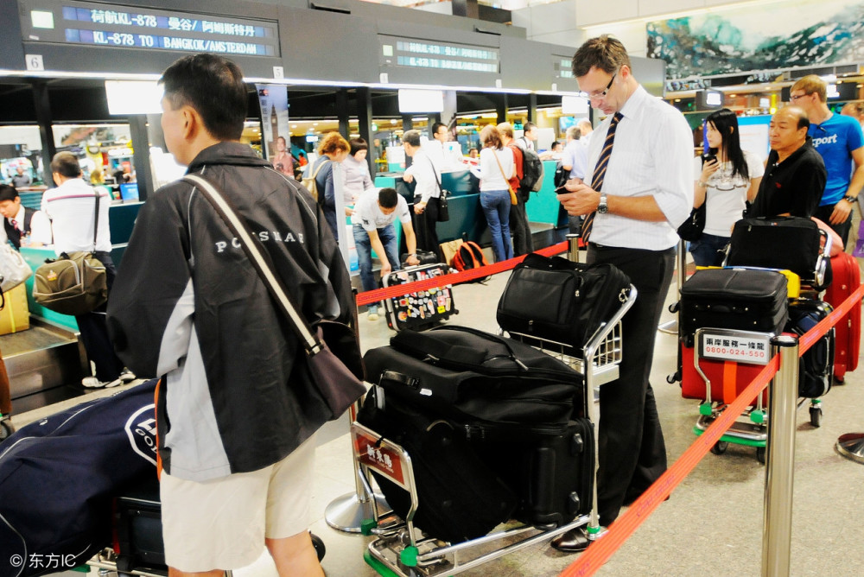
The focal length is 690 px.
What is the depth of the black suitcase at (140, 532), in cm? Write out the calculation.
Edge pixels: (150, 478), (160, 574)
Real size ~ 27.3 cm
Size in the image = sqrt((160 - 150)**2 + (574 - 478)**2) = 97 px
Depth = focal length * real size / size in the image = 690 * 27.3 / 97 = 194.2 cm
